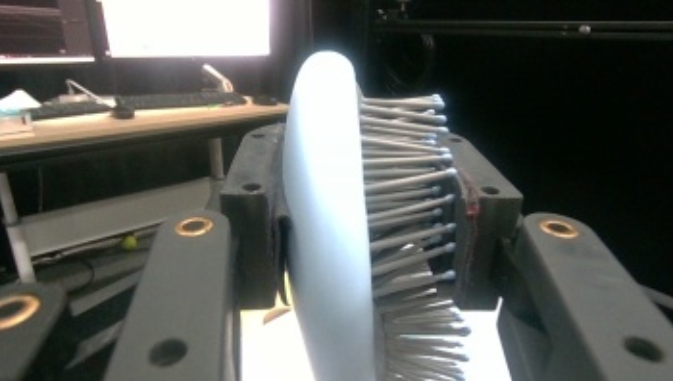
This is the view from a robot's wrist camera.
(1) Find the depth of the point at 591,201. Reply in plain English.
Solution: The point at 591,201 sits about 110.9 cm away.
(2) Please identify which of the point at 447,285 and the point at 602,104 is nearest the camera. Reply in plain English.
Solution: The point at 447,285, it seems.
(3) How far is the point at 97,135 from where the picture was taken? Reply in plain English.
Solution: That's 104.2 cm.
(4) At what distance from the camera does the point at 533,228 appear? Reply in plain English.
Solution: Around 7.9 cm.
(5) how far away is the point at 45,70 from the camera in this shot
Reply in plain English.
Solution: Its depth is about 134.7 cm.
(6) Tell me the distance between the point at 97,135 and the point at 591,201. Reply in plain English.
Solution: Roughly 129.3 cm.
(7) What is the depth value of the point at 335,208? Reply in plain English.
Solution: 8.2 cm.
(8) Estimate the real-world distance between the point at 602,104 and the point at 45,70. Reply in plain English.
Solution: The distance is about 166.0 cm.
